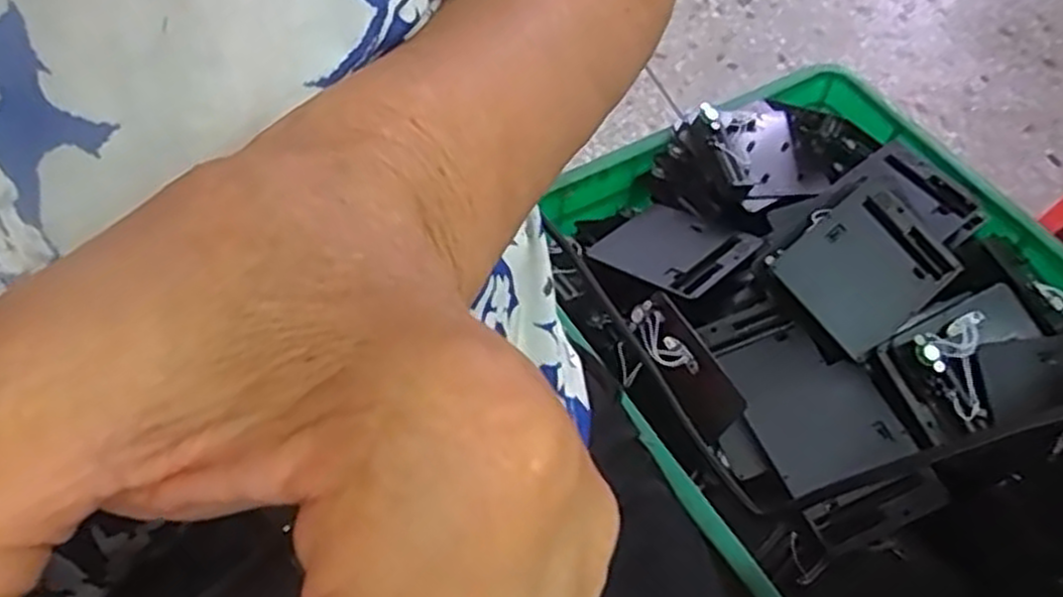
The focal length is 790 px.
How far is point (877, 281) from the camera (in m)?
0.682
